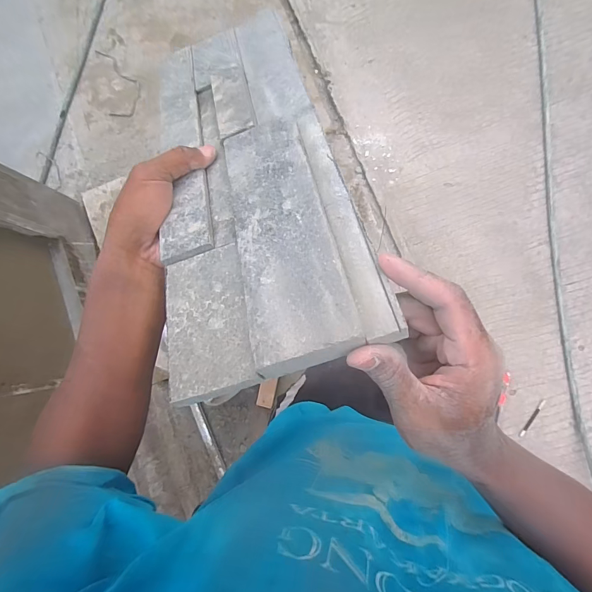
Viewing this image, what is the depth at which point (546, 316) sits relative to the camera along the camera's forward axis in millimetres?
1179

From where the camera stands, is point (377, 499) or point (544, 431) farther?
point (544, 431)

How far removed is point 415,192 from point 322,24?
0.784 m

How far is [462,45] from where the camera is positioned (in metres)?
1.318

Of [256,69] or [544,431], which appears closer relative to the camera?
[256,69]

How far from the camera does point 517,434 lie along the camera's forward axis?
3.807 feet

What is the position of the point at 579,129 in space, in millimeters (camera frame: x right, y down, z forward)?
(938, -551, 1183)

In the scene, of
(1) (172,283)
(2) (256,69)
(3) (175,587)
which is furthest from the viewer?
(2) (256,69)

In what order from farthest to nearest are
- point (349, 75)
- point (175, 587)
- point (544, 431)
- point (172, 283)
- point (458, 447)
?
point (349, 75), point (544, 431), point (172, 283), point (458, 447), point (175, 587)

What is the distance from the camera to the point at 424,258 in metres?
1.277

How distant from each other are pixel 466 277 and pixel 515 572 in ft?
3.717

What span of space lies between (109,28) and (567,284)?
201.0cm

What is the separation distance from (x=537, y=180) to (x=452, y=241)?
342mm

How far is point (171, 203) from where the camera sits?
28.1 cm

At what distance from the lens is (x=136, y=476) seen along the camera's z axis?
1122 mm

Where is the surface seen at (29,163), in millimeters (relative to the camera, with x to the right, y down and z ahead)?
(-1045, -519, 1439)

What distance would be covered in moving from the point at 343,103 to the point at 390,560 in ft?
4.864

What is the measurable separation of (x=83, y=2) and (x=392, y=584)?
2117mm

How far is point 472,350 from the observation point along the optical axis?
193 mm

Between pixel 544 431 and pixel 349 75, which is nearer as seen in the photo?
pixel 544 431

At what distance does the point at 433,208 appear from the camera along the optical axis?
4.221 feet

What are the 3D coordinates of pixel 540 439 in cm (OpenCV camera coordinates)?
(78.4, 45.9, 114.0)

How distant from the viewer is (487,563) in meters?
0.222
